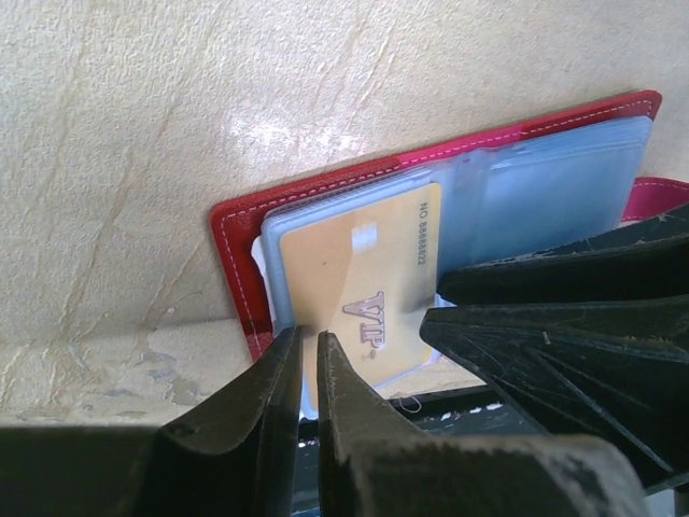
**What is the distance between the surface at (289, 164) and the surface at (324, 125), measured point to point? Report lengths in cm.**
Roughly 1.4 centimetres.

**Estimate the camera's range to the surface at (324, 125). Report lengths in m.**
Around 0.126 metres.

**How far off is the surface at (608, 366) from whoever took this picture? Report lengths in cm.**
I'd estimate 12.4 centimetres.

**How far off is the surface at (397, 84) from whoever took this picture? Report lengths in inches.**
Close to 5.0 inches.

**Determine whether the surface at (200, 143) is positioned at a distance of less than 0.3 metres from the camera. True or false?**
True

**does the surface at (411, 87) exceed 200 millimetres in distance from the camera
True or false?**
False

